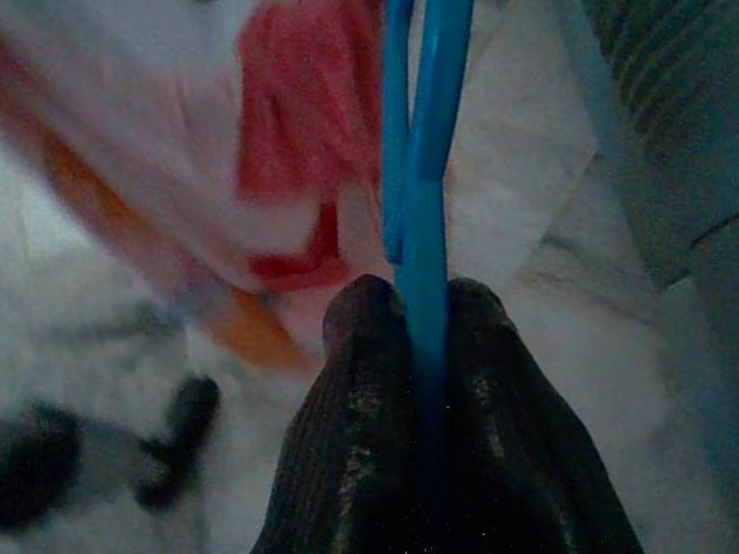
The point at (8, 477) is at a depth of 38.1 centimetres.
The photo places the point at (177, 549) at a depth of 66.5 centimetres.
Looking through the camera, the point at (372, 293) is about 8.2 centimetres away.
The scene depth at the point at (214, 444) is 69.4 centimetres.
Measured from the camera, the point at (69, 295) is 80.6 centimetres away.
